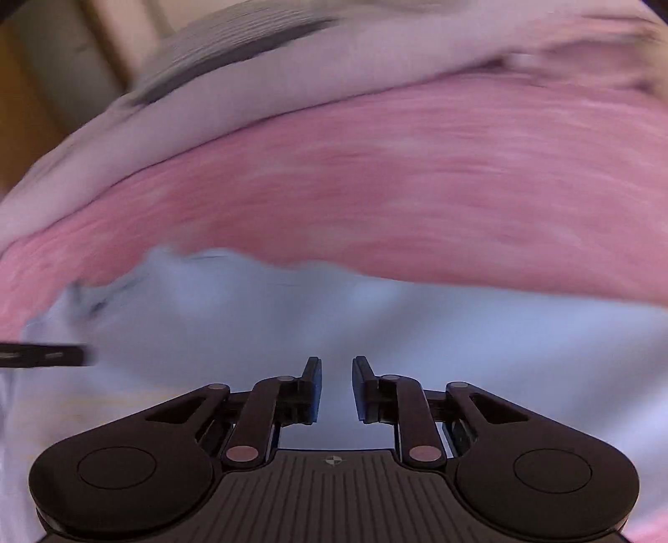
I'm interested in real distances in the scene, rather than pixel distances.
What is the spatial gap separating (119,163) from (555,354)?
2.242 ft

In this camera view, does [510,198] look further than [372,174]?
No

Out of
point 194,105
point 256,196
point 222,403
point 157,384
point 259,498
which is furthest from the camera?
point 194,105

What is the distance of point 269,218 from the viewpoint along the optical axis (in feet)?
0.974

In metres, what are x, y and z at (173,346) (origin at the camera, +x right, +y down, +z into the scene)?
(-0.132, 0.051, 0.238)

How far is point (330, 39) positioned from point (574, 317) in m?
0.460

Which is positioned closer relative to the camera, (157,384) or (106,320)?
(157,384)

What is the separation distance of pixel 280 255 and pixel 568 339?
0.236 m

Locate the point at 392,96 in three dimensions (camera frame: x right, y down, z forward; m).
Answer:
(0.093, -0.280, 0.387)

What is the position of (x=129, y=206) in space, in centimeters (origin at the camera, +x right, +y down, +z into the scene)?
(-32.0, -13.0, 41.1)

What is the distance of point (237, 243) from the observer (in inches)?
11.41

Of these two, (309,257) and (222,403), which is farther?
(309,257)

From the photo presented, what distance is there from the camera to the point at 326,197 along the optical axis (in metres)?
0.292

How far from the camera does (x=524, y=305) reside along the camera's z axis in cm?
18.0

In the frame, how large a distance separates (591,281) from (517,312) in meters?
0.077

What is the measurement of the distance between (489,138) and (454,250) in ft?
0.581

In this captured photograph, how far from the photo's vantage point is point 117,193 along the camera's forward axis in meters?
0.461

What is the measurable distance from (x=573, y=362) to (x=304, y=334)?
185 mm

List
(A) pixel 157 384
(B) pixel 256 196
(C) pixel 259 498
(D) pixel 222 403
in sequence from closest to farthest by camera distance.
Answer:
(C) pixel 259 498, (D) pixel 222 403, (A) pixel 157 384, (B) pixel 256 196

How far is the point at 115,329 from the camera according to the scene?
27.1 centimetres

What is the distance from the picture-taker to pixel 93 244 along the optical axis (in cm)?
38.8

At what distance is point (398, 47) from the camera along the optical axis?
0.342m

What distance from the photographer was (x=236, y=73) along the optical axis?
15.07 inches
